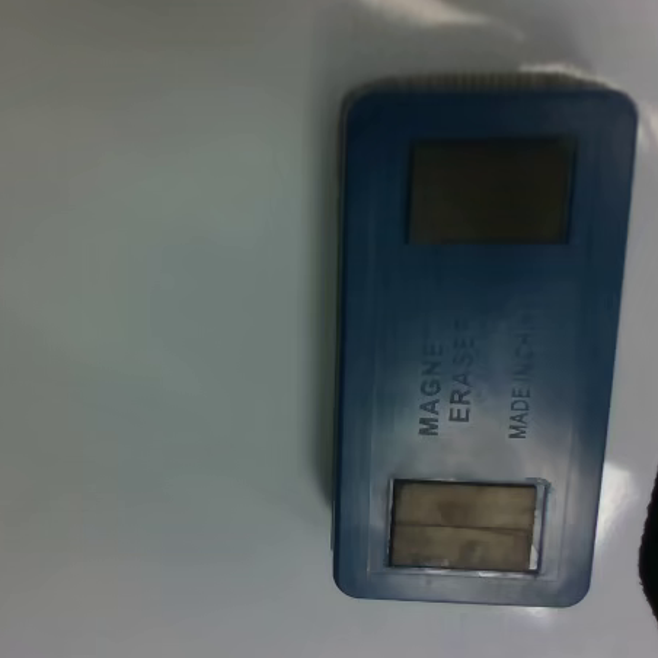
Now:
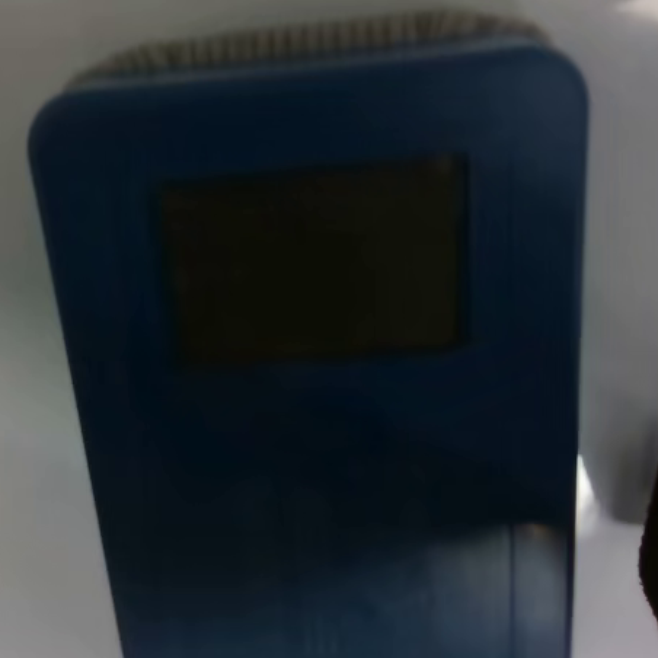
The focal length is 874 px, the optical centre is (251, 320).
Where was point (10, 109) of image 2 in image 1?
[297, 106]
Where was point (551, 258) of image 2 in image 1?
[622, 206]
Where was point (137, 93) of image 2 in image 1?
[411, 96]
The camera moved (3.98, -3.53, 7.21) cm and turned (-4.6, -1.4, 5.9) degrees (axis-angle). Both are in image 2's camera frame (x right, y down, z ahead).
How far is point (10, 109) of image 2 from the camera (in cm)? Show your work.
Match in image 1: (297, 106)
Lens distortion: small
With the camera's turn undone = (297, 106) rotated by (4.6, 1.4, -5.9) degrees = (293, 25)
Parallax in x = 293 - 10 = 283 px
Pixels from centre = 293 - 251 = 42 px
Depth = (focal length · move right - pixels from centre · move ahead) / parallax = (874 · 3.98 - 42 · 7.21) / 283 = (3478.52 - 302.82) / 283 = 3175.7 / 283 = 11.2 cm
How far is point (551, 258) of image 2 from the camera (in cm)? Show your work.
Match in image 1: (622, 206)
Lens distortion: small
With the camera's turn undone = (622, 206) rotated by (4.6, 1.4, -5.9) degrees = (636, 92)
Parallax in y = 92 - 258 = -166 px
Pixels from centre = 92 - 320 = -228 px
Depth = (focal length · move down - pixels from centre · move ahead) / parallax = (874 · (-3.53) - (-228) · 7.21) / (-166) = (-3085.22 - (-1643.88)) / (-166) = -1441.34 / (-166) = 8.7 cm
